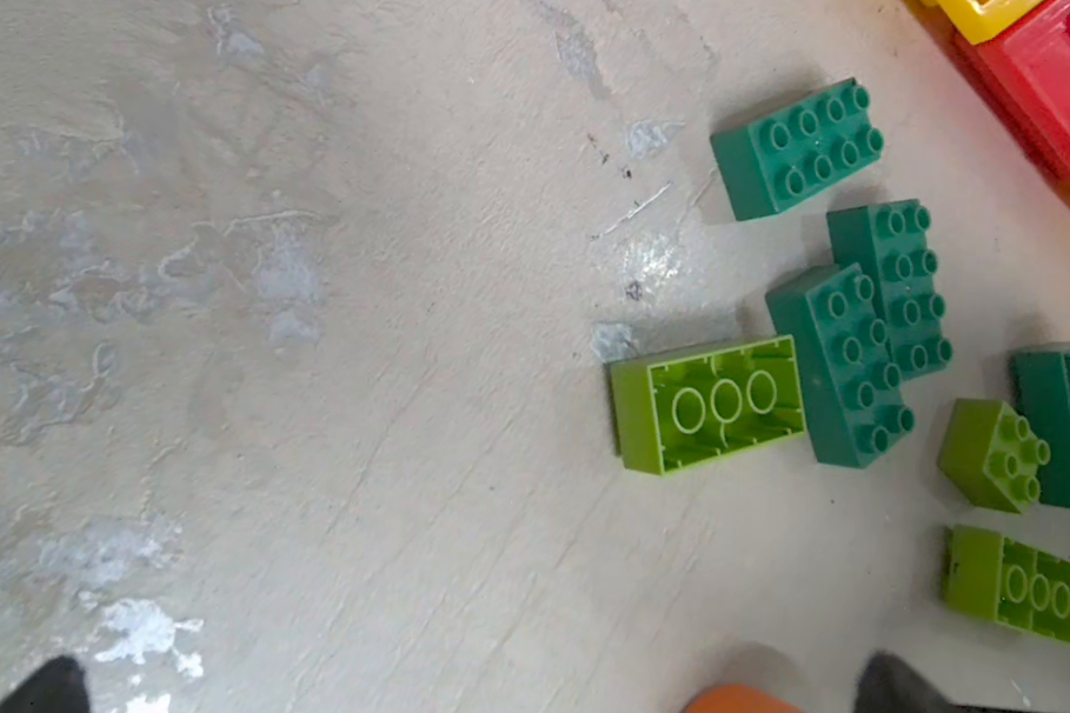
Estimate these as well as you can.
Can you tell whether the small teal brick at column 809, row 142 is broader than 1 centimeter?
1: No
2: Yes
2
